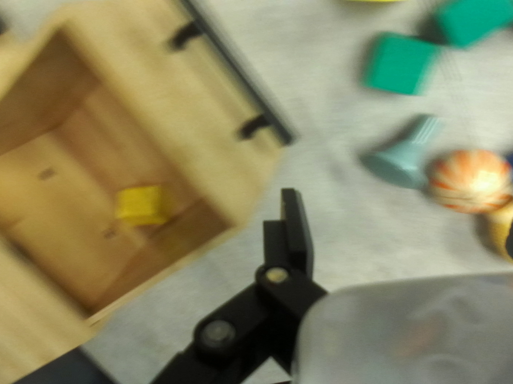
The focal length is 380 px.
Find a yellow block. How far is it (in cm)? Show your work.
Position in the image: (141, 206)
Opposite edges: (115, 207), (171, 204)
Size in the image = sqrt((171 - 115)^2 + (207 - 204)^2) = 56 px
Physical size ≈ 5.3 cm
Depth = focal length * physical size / size in the image = 380 * 5.3 / 56 = 36.0 cm
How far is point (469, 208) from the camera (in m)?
0.310
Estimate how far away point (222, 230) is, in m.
0.234
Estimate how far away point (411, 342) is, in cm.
7.0
